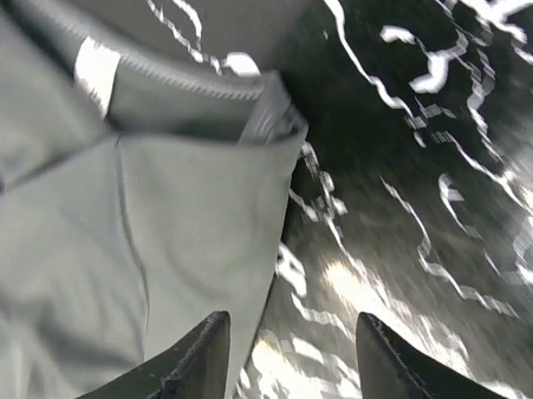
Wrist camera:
Would the small white tag be close enough for the gripper if its fingertips can move just 0.07 m? Write 1 for yes and 0 for no. 0
To get the grey cloth at pixel (96, 233) to the small white tag, which way does it have to go in the frame: down or up? Up
As pictured, is the grey cloth at pixel (96, 233) to the right or the left of the gripper fingers? Left
